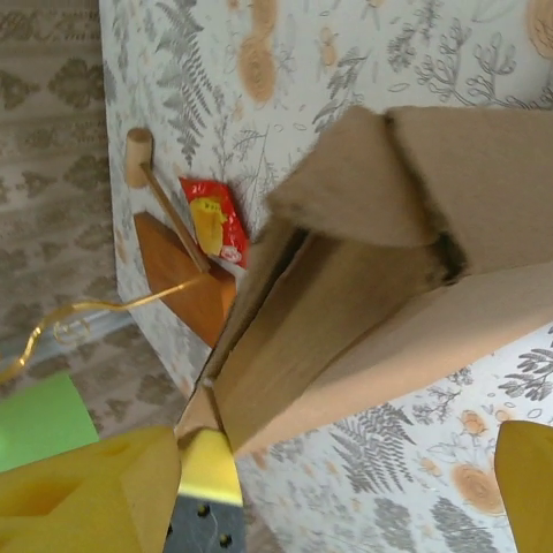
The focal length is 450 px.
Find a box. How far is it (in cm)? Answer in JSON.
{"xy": [433, 233], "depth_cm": 8.3}
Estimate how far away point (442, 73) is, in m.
0.223
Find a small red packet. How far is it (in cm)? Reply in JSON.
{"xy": [220, 233], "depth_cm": 42.4}
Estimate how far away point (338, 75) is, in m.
0.273
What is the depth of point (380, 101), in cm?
25.7
